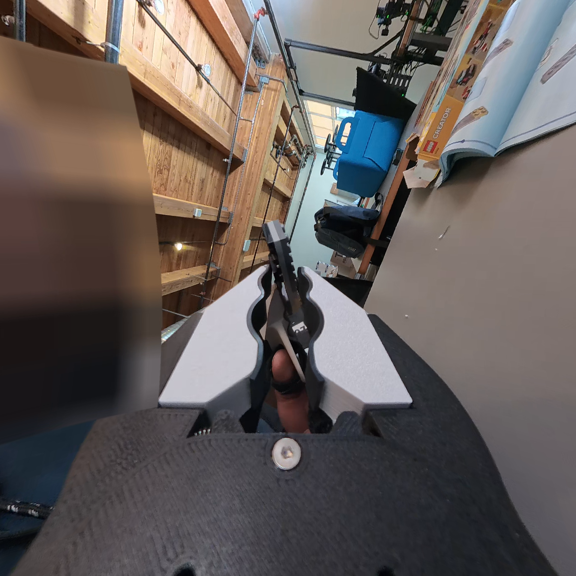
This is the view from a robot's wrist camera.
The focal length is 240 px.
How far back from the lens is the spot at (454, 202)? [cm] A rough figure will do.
about 30 cm
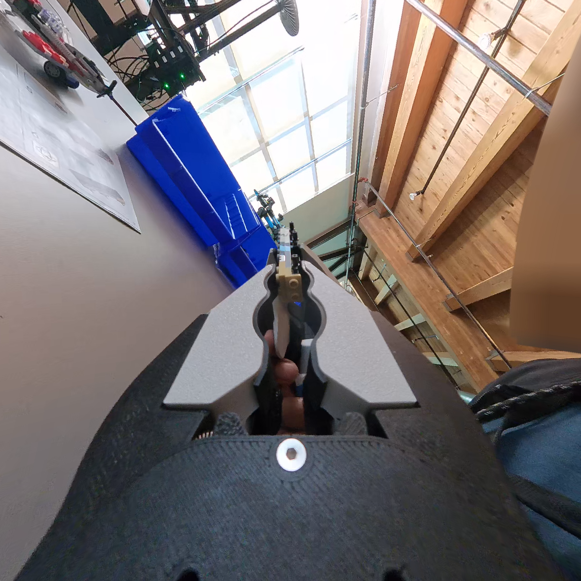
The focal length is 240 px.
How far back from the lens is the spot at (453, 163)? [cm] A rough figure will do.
about 327 cm
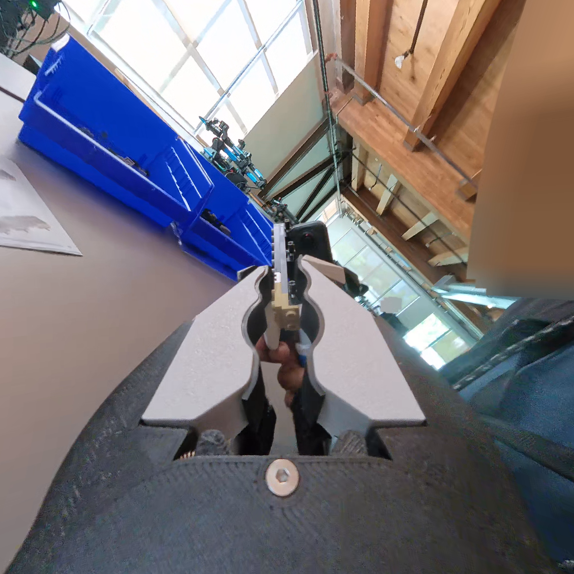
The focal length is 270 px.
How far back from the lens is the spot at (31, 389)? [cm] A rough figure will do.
about 14 cm
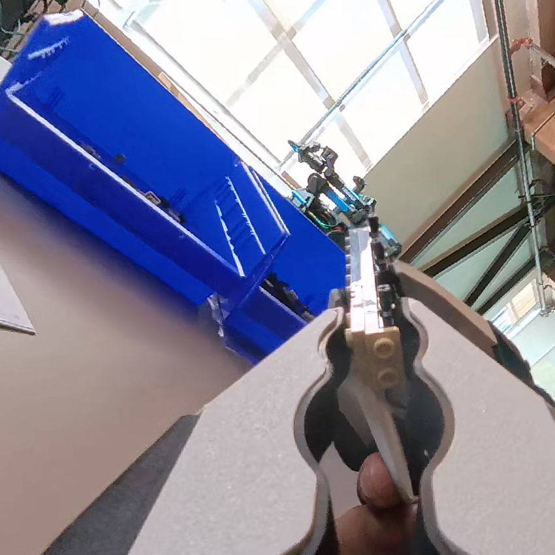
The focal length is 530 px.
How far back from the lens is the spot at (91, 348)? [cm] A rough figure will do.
about 32 cm
